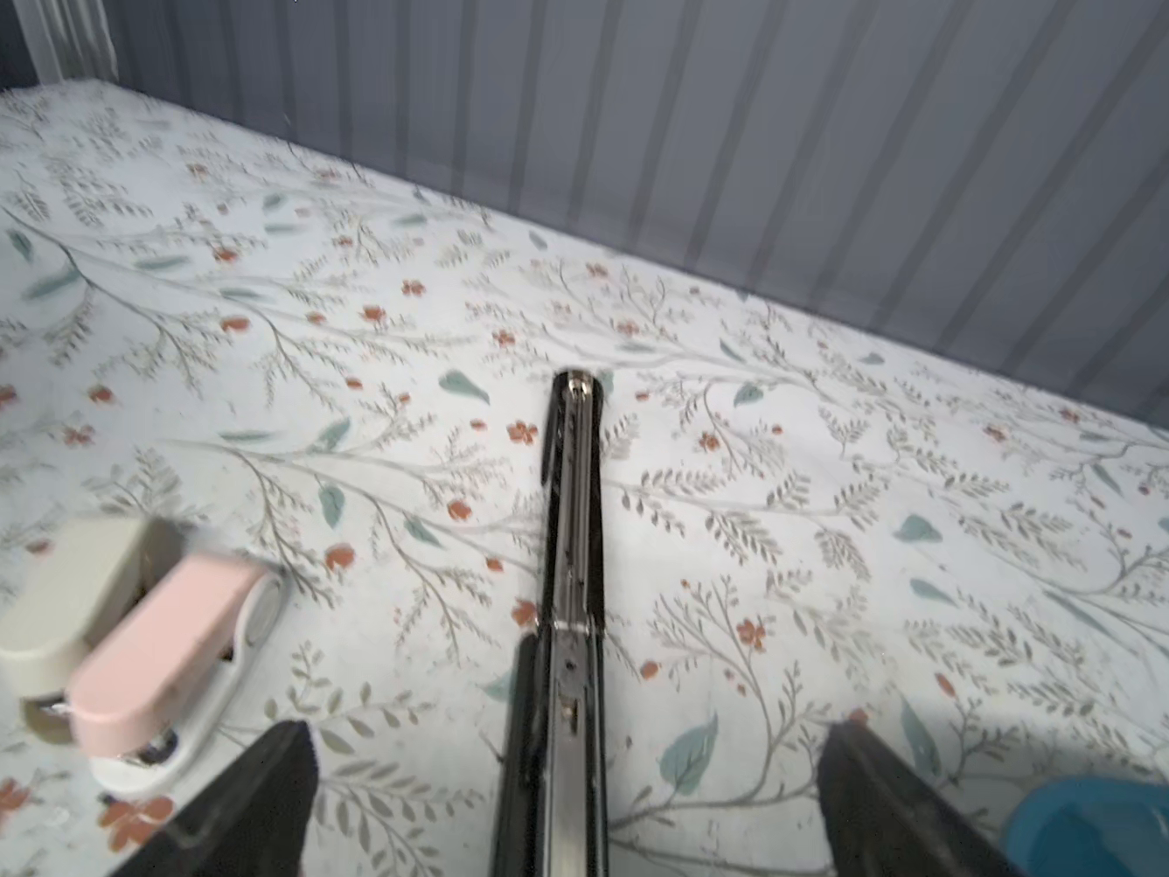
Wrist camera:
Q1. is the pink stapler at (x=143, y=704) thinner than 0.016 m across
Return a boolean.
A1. false

